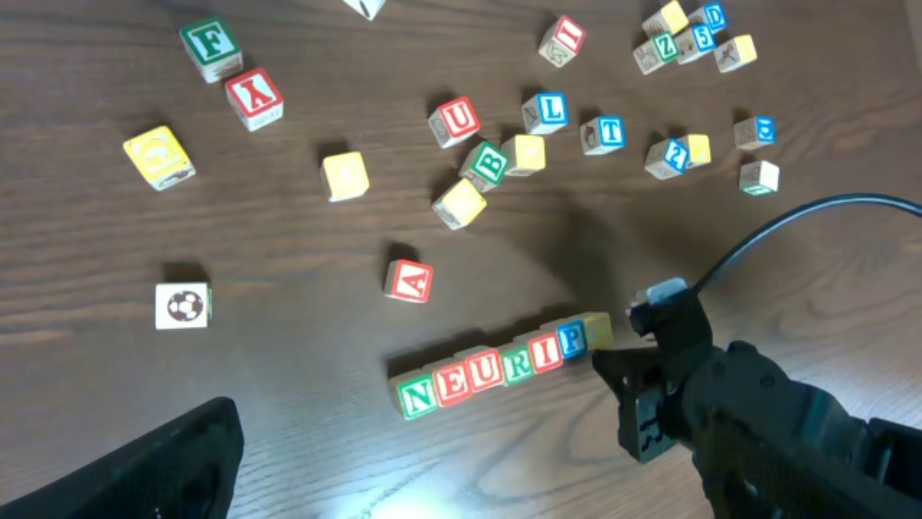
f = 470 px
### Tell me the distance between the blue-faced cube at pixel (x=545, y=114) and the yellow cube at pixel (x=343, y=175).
approx. 7.7 in

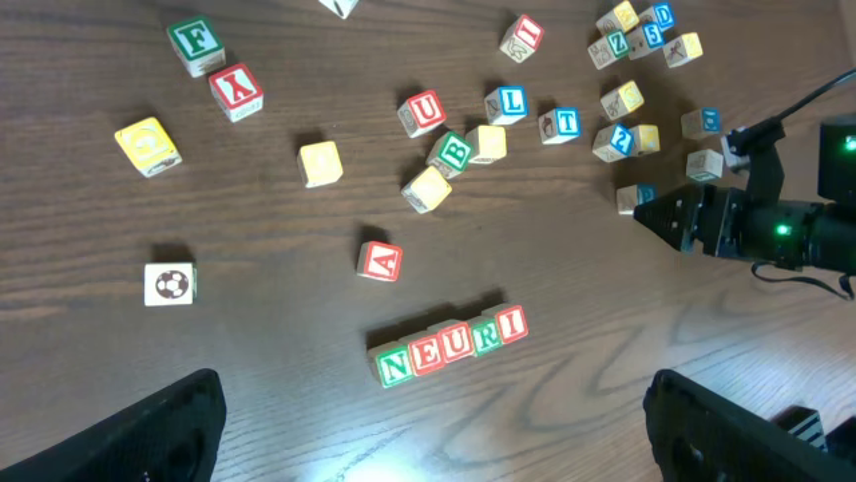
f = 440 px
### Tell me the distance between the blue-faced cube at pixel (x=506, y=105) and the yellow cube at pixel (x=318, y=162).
approx. 7.8 in

